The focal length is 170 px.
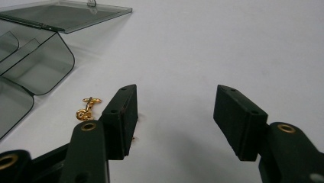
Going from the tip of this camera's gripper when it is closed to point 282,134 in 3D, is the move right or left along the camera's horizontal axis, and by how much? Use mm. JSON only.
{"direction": "right", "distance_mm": 37}

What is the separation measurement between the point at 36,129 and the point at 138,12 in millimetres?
206

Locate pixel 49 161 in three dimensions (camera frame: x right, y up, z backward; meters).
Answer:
(-0.042, -0.026, -0.062)

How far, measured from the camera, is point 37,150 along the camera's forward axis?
0.462 ft

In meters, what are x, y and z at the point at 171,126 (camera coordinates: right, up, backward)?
(0.008, -0.029, -0.138)

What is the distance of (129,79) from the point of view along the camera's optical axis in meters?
0.176

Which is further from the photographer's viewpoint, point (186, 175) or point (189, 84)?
point (189, 84)

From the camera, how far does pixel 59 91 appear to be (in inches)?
7.07

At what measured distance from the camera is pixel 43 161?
6.1 cm

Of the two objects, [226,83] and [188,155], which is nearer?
[188,155]

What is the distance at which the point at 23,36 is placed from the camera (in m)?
0.257

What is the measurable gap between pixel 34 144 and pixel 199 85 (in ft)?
0.516

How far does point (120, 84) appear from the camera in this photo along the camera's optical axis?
17.2cm

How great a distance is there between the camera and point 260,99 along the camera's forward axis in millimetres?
142

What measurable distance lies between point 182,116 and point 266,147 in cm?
7.9

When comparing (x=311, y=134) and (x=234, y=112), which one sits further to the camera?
(x=311, y=134)

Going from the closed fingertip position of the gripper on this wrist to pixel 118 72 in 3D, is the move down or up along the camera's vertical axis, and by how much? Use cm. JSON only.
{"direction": "up", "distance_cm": 2.7}

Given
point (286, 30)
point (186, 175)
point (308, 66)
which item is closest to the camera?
point (186, 175)

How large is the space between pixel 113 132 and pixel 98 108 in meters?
0.095

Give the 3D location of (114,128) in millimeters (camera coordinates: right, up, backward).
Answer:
(-20, -16, -71)

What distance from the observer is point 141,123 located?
143 millimetres

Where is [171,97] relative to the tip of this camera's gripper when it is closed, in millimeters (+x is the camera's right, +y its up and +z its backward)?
(0, 1, -42)

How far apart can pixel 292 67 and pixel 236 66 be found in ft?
0.165

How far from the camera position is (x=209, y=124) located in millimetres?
134

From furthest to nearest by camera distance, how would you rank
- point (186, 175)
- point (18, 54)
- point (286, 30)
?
point (18, 54), point (286, 30), point (186, 175)

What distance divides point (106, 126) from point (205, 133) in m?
0.085

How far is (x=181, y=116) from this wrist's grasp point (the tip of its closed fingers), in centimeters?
3.4
